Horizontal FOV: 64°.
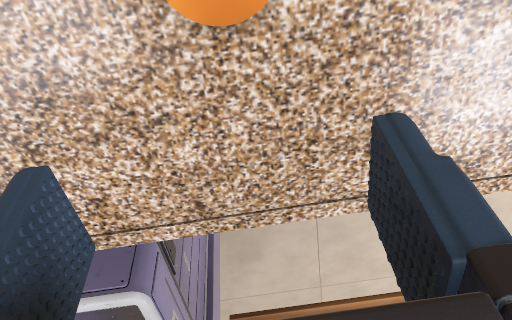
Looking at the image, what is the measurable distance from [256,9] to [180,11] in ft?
0.236

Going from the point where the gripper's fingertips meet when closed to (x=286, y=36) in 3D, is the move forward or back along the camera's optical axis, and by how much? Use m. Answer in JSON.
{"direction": "forward", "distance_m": 0.302}

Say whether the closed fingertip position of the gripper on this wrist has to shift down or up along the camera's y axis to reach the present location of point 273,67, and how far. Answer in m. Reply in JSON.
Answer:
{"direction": "up", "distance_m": 0.111}

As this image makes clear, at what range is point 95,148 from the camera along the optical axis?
0.504 metres

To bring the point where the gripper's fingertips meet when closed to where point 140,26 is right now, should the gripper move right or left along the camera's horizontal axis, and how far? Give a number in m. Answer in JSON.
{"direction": "left", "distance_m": 0.106}

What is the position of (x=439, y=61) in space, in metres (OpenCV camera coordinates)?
(0.208, -0.112, 0.463)

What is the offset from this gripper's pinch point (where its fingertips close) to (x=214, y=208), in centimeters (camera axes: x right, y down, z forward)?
(-4.8, 6.0, 45.2)

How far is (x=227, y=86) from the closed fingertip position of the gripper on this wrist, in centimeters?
34.6

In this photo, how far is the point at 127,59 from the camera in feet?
1.429

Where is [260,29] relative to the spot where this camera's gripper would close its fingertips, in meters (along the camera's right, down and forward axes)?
(0.016, -0.144, 0.295)

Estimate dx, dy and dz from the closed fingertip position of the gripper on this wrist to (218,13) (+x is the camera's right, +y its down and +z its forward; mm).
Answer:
(-24, -148, 260)

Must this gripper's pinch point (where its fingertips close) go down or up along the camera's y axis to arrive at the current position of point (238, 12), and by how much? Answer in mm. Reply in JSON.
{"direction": "up", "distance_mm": 150}

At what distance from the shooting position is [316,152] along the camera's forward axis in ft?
1.746

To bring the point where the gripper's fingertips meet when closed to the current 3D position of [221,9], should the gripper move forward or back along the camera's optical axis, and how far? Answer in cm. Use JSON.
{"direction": "forward", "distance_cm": 25.8}

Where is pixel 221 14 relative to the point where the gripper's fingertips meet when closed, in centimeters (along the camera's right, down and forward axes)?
(-2.2, -14.8, 26.1)

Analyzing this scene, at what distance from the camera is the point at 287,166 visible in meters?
0.544

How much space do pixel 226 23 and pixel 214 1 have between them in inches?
0.92

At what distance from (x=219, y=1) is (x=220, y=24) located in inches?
0.86

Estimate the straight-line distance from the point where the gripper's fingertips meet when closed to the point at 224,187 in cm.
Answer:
43.0

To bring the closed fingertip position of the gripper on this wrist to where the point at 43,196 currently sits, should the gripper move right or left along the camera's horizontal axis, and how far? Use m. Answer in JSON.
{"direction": "left", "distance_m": 0.048}
